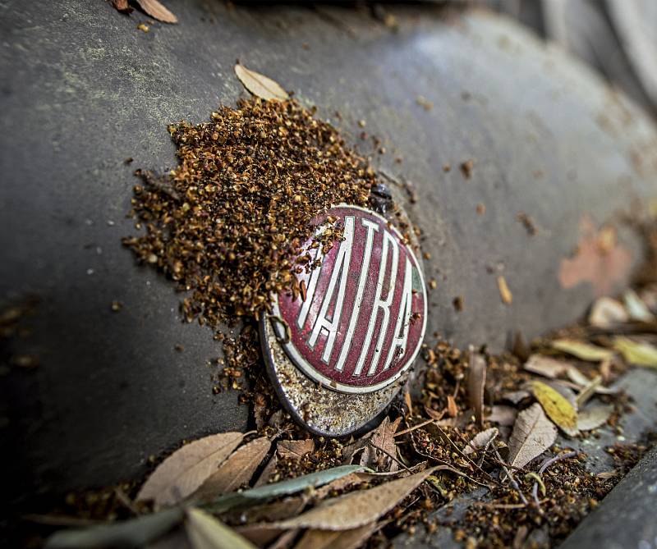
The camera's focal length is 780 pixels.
The range from the camera to the plant debris pile at column 244, row 203 is 216 mm.
From the plant debris pile at column 244, row 203 to the round badge at column 355, row 304 it is 43 mm.
Between the curled leaf at column 357, row 505 and the twig at column 463, row 454, the distance is 47 mm.
Comparing how far the yellow leaf at column 582, row 349 and the twig at column 463, row 454 are from the camera, the nearer is the twig.
